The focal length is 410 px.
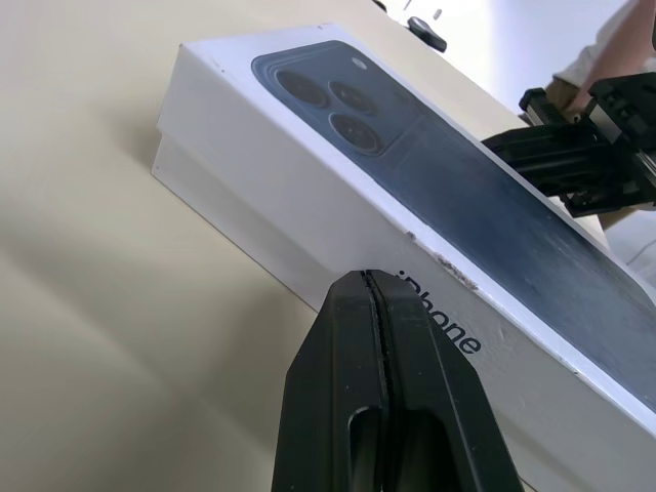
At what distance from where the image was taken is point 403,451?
6.0cm

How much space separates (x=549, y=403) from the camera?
0.315 ft

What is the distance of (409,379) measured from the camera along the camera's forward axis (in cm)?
6.1

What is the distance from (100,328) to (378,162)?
7.9 cm

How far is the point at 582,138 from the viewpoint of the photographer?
18.6 cm

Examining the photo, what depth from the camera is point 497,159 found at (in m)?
0.171

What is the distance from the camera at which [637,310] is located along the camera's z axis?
0.146 meters

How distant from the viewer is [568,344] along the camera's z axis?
0.093 metres

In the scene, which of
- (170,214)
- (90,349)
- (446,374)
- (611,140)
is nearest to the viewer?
(446,374)

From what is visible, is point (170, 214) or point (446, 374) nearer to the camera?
point (446, 374)

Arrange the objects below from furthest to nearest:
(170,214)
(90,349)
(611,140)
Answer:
(611,140)
(170,214)
(90,349)

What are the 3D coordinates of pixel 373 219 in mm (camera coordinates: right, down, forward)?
(11, -7, 95)

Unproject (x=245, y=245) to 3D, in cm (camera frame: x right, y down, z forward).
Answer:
(-2.5, -0.1, 12.1)

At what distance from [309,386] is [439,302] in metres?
0.043

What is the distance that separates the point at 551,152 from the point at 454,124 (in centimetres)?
5.2

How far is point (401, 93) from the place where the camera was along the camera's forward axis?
0.529ft

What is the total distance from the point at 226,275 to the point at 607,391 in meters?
0.100

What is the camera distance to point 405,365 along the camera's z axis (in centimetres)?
6.2

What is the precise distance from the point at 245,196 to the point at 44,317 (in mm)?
54

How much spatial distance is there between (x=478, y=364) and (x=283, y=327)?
0.053 meters

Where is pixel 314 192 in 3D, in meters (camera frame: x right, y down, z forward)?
(-0.003, -0.014, 0.098)

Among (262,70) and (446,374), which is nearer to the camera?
(446,374)

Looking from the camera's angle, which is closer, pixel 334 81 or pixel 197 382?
pixel 197 382
